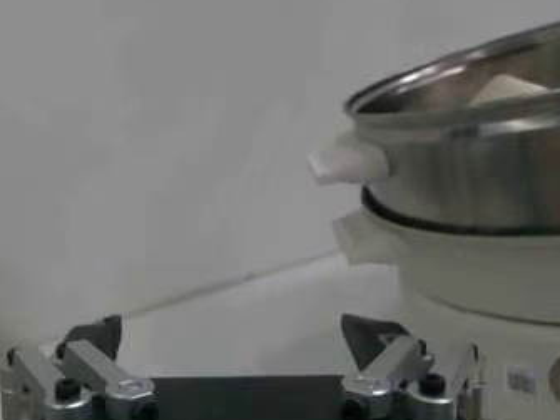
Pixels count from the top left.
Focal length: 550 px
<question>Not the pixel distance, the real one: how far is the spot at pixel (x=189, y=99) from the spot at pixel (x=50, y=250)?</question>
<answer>It comes to 0.261 m.</answer>
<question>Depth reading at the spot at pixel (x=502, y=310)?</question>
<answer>0.339 m, roughly.</answer>
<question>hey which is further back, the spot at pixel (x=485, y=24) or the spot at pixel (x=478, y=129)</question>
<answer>The spot at pixel (x=485, y=24) is further away.</answer>
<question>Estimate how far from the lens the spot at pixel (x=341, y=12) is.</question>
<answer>That's 0.655 m.</answer>
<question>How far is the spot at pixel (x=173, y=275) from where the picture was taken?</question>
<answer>Estimated at 0.709 m.</answer>
